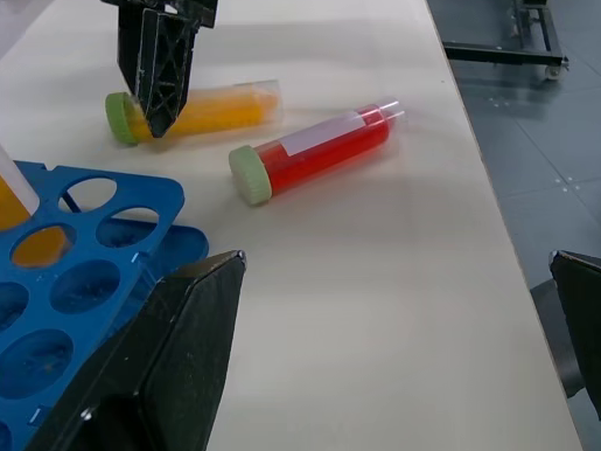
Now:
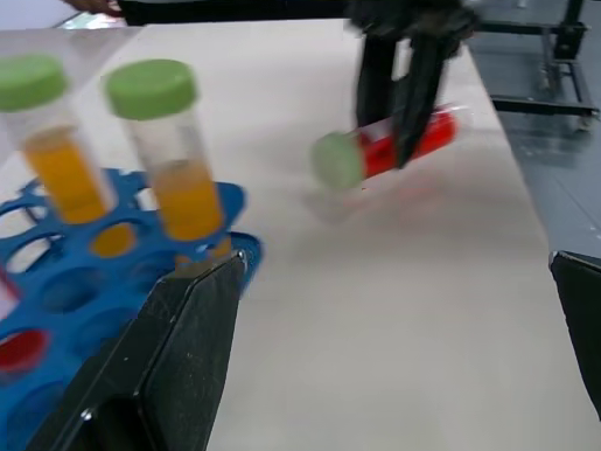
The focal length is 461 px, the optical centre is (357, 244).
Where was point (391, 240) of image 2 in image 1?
[343, 229]
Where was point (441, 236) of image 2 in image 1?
[395, 224]
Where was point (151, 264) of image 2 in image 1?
[82, 274]
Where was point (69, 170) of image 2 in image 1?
out of view
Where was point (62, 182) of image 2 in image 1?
out of view
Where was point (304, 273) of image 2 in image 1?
[252, 270]
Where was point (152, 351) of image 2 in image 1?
on the gripper
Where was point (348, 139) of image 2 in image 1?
moved
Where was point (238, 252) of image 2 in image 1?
on the gripper
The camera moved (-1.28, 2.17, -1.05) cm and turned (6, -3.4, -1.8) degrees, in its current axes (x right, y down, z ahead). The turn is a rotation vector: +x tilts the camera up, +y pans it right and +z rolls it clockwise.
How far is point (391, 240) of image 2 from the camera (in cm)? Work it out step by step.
Same point in image 1: (343, 229)
Lens distortion: small
With the camera's turn undone = (343, 229) rotated by (-6, 3.4, 1.8) degrees = (370, 277)
Disparity in y = 277 - 240 = 37 px
Pixels from centre = 277 - 244 = 33 px
Depth = (focal length · move down - pixels from centre · move ahead) / disparity = (461 · 2.17 - 33 · (-1.05)) / 37 = (1000.37 - (-34.65)) / 37 = 1035.02 / 37 = 28.0 cm
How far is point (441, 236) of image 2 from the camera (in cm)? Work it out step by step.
Same point in image 1: (395, 224)
Lens distortion: small
With the camera's turn undone = (395, 224) rotated by (-6, 3.4, 1.8) degrees = (423, 274)
Disparity in y = 274 - 236 = 38 px
Pixels from centre = 274 - 244 = 30 px
Depth = (focal length · move down - pixels from centre · move ahead) / disparity = (461 · 2.17 - 30 · (-1.05)) / 38 = (1000.37 - (-31.5)) / 38 = 1031.87 / 38 = 27.2 cm
